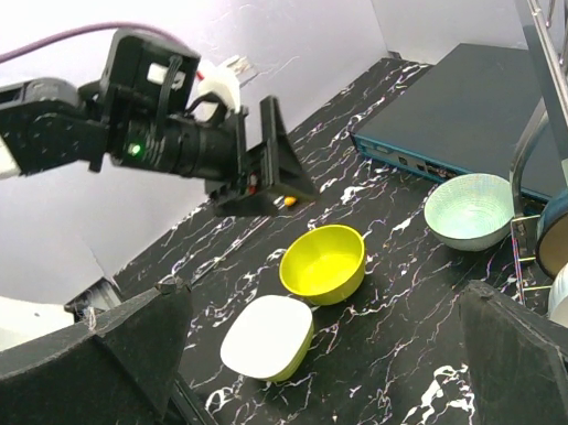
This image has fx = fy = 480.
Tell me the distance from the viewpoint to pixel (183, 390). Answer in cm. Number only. 61.1
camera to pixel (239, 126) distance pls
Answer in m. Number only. 0.488
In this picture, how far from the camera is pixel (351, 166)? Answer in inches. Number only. 31.3
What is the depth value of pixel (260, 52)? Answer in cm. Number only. 88.3
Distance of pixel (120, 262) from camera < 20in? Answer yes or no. no
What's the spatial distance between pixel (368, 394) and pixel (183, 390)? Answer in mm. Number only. 247
